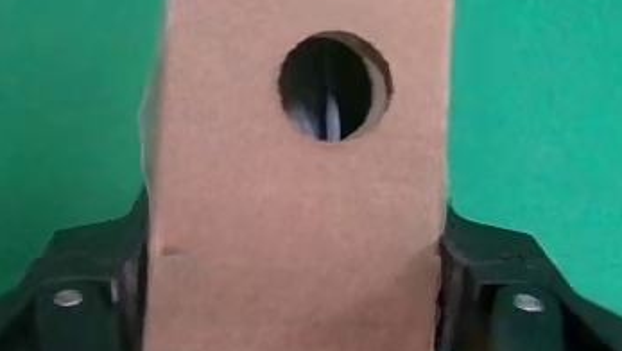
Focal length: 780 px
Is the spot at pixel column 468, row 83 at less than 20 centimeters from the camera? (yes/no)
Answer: No
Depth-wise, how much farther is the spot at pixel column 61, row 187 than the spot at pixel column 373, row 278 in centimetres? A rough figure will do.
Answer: 26 centimeters behind.
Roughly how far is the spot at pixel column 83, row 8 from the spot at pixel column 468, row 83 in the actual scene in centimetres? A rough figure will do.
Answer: 21 centimeters
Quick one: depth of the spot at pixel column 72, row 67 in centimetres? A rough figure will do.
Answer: The camera is 40 centimeters from the spot at pixel column 72, row 67.
